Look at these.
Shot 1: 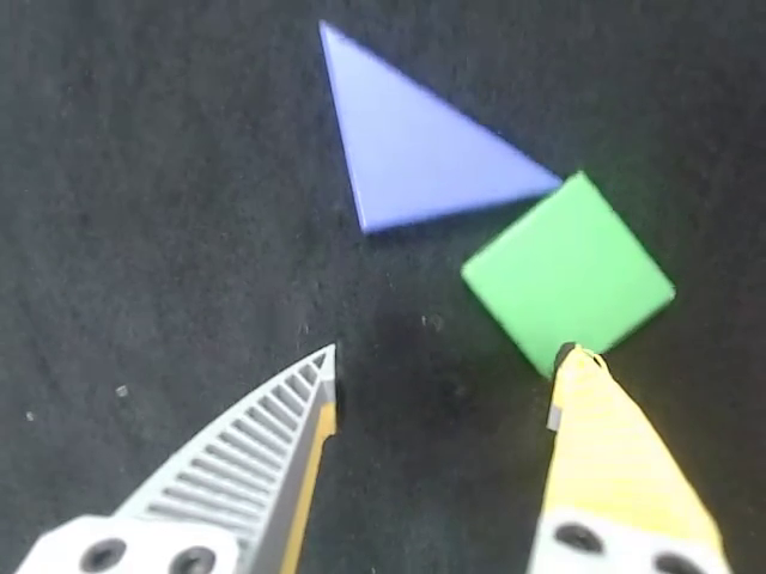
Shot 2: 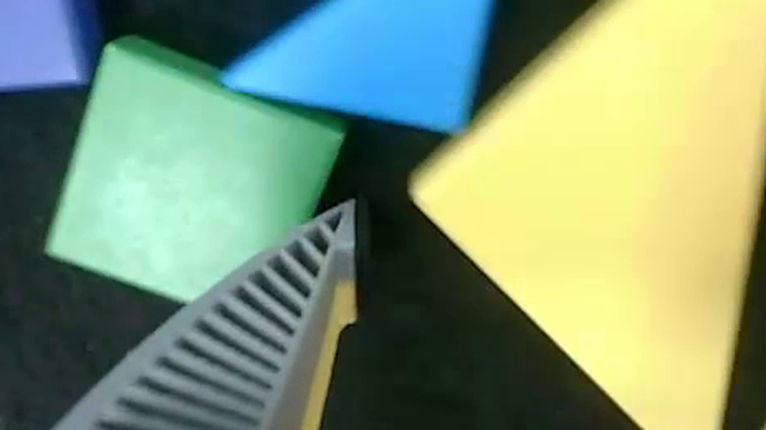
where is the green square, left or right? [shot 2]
Left.

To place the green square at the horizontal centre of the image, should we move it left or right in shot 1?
Left.

